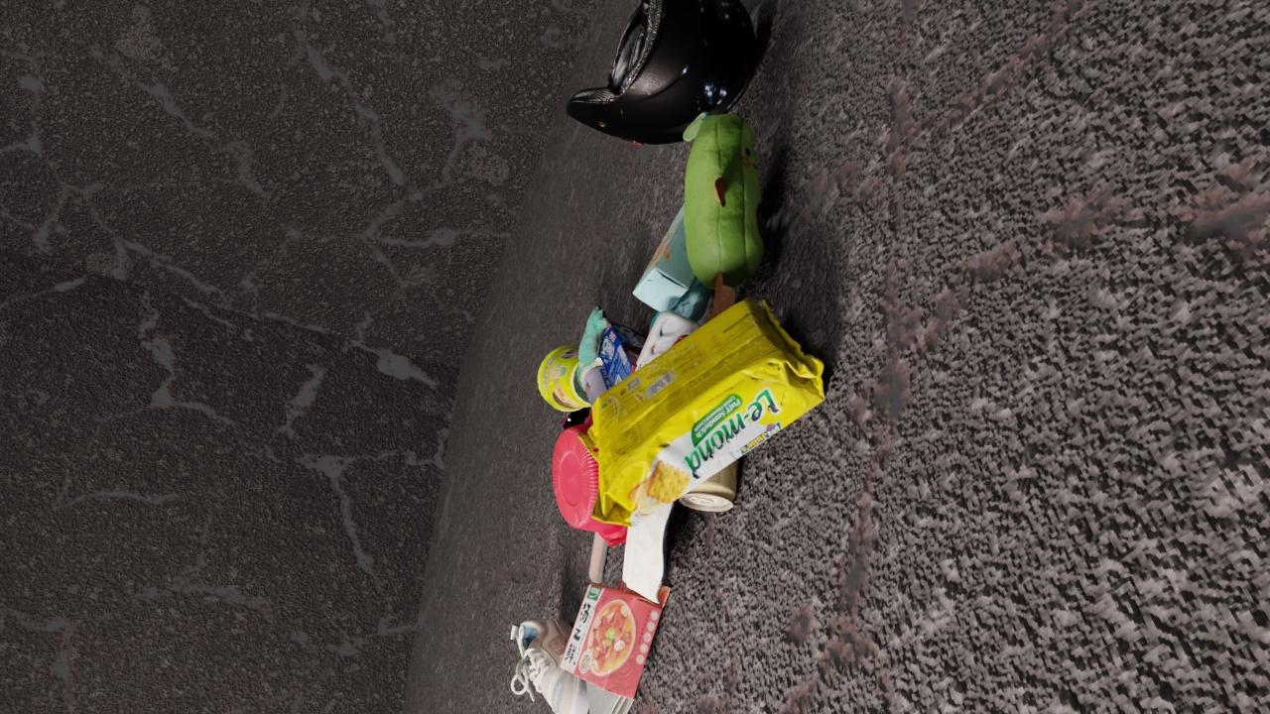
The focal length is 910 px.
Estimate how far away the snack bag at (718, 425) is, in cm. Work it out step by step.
Opposite edges: (593, 513), (822, 362)
True size ≈ 26.1 cm
Size in pixels = √((822 − 593)² + (513 − 362)²) = 274 px
Distance = focal length × true size / size in pixels = 910 × 26.1 / 274 = 86.7 cm
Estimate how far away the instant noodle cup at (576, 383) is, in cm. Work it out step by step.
Opposite edges: (537, 385), (606, 385)
True size ≈ 11.4 cm
Size in pixels = 606 − 537 = 69 px
Distance = focal length × true size / size in pixels = 910 × 11.4 / 69 = 150.3 cm
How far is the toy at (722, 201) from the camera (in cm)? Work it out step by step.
Opposite edges: (717, 114), (728, 287)
True size ≈ 19.2 cm
Size in pixels = √((728 − 717)² + (287 − 114)²) = 173 px
Distance = focal length × true size / size in pixels = 910 × 19.2 / 173 = 101.0 cm
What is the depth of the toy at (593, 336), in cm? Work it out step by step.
Opposite edges: (602, 310), (583, 364)
True size ≈ 8.7 cm
Size in pixels = √((602 − 583)² + (364 − 310)²) = 57 px
Distance = focal length × true size / size in pixels = 910 × 8.7 / 57 = 138.9 cm
